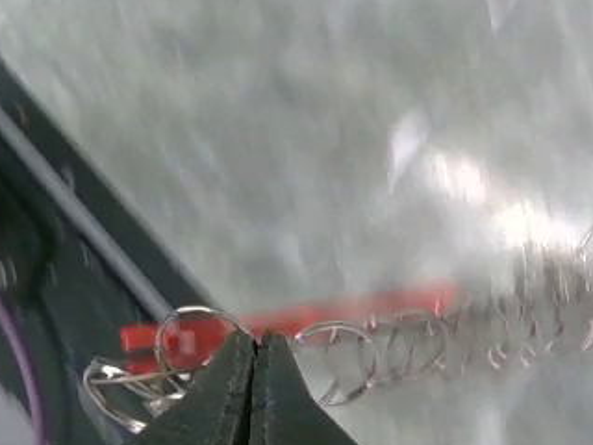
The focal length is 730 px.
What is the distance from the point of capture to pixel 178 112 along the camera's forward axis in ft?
1.123

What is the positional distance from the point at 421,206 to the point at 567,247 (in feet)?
0.178

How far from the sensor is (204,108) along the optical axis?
332mm

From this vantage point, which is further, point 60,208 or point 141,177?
point 60,208

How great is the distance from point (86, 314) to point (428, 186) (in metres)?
0.214

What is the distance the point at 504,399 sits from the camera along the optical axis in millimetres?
252

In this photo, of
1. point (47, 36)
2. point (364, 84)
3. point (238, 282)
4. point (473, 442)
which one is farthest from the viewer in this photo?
point (47, 36)

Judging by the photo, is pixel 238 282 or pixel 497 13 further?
pixel 238 282

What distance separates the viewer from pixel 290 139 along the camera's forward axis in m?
0.303

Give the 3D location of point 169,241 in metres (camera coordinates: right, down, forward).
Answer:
(-0.061, 0.010, 0.351)

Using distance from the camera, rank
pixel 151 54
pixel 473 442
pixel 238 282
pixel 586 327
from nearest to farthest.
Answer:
pixel 586 327 → pixel 473 442 → pixel 238 282 → pixel 151 54

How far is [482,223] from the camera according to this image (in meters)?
0.254

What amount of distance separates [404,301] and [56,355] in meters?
0.223

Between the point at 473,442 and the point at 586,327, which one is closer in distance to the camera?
the point at 586,327

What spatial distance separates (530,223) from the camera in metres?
0.244

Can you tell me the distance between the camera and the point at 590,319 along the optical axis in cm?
23.3

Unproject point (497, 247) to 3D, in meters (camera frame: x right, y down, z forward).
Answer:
(0.069, 0.009, 0.251)

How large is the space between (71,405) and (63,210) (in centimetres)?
10.9

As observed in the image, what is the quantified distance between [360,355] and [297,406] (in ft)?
0.624

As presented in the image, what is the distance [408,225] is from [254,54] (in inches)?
4.00

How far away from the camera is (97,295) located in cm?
38.6

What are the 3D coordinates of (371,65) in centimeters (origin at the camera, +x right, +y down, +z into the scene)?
(2.8, -5.9, 27.8)

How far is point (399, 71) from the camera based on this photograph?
27.1 cm
